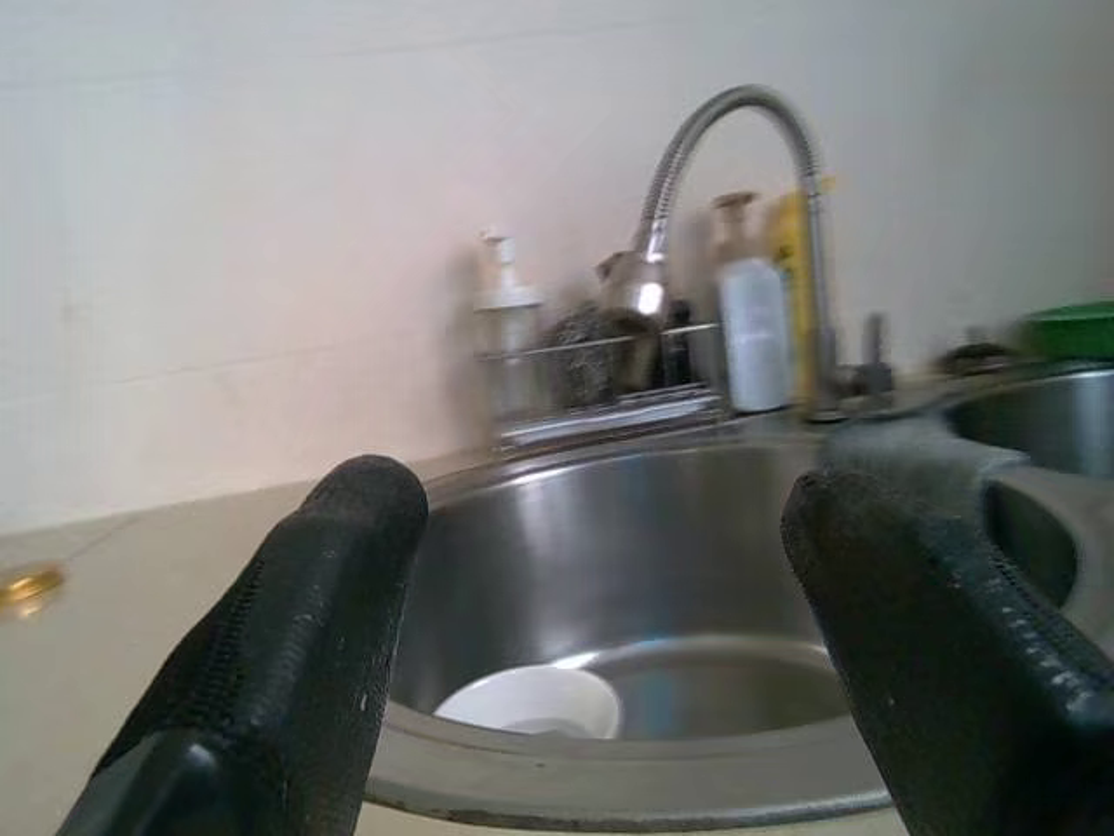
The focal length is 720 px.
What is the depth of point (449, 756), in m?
0.223
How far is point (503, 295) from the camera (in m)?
0.596
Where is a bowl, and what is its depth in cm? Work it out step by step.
Position in the image: (531, 702)
Edges: (456, 692), (621, 705)
Apparent size = √((621 − 456)² + (705 − 692)²) = 166 px
Real size ≈ 11.2 cm
Depth = focal length × real size ÷ apparent size = 720 × 11.2 ÷ 166 = 48.6 cm
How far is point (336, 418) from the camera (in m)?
0.639
